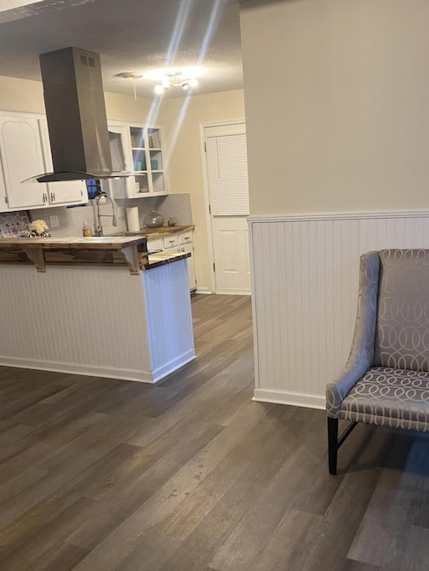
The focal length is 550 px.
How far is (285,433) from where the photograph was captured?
3112 millimetres

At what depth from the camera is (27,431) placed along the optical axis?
135 inches

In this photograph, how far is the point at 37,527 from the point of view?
244 centimetres

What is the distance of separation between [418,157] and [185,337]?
7.63 ft

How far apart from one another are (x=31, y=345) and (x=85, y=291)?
800mm

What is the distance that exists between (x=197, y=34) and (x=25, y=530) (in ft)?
10.2

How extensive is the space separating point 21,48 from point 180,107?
303 centimetres

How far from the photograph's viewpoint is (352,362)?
9.19 feet

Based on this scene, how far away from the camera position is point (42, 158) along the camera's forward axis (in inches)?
194

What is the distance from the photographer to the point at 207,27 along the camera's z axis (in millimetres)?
3560

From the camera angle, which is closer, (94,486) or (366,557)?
(366,557)

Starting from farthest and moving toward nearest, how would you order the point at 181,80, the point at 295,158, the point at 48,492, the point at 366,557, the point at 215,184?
the point at 215,184, the point at 181,80, the point at 295,158, the point at 48,492, the point at 366,557

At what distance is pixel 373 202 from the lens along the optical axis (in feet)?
10.1

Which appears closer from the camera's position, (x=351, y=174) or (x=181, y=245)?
(x=351, y=174)

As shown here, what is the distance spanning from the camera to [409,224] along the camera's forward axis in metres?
2.98

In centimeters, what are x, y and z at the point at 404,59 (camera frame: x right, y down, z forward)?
(99, -117, 285)

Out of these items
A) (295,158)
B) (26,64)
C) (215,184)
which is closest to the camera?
(295,158)

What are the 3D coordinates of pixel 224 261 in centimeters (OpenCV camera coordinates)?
(13, -30, 691)

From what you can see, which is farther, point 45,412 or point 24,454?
point 45,412

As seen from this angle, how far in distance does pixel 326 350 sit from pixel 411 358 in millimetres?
610

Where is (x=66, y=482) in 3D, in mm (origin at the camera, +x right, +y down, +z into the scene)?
(-751, 1001, 2788)

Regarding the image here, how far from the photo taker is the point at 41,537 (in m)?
2.37

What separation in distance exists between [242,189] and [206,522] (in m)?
4.80
